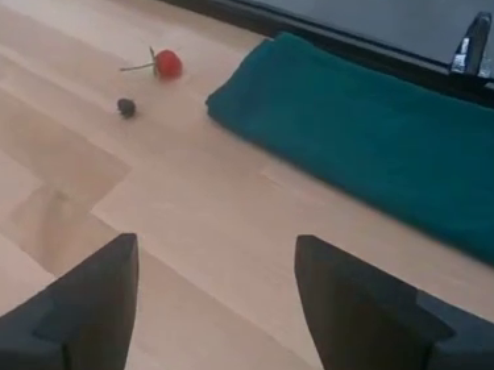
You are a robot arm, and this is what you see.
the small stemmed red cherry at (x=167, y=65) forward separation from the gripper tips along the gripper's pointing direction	29.2 centimetres
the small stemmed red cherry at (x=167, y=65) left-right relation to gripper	left
